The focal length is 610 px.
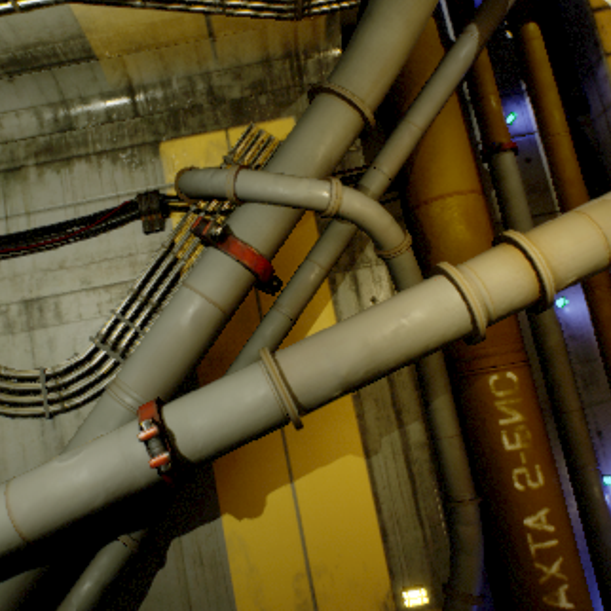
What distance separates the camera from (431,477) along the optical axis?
5.31 metres

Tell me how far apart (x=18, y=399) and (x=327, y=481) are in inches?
111

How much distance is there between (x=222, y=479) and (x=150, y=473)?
49.2 inches

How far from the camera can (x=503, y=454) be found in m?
5.12

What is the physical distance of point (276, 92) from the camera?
583 centimetres

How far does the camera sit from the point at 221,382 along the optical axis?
427 centimetres

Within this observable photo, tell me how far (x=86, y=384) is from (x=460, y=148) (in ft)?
12.9

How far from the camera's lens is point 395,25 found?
190 inches

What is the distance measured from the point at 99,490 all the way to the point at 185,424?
73 centimetres

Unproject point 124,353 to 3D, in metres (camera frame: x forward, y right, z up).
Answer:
(5.30, -1.63, -0.43)

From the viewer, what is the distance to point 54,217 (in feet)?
18.2

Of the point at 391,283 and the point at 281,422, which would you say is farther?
the point at 391,283

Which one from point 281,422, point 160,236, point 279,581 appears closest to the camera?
point 281,422

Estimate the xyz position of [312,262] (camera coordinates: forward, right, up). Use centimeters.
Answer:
(517, 4, 36)

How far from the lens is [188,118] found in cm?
575

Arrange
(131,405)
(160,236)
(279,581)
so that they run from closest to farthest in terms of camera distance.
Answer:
(131,405)
(279,581)
(160,236)

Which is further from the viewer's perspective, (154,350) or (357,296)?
(357,296)

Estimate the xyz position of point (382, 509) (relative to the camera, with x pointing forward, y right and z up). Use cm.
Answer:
(524, 63, -174)

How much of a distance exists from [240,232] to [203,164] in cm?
122

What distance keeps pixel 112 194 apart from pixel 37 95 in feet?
3.87

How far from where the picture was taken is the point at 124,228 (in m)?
5.55

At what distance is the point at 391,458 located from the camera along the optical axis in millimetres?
5318

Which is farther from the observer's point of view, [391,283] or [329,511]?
[391,283]
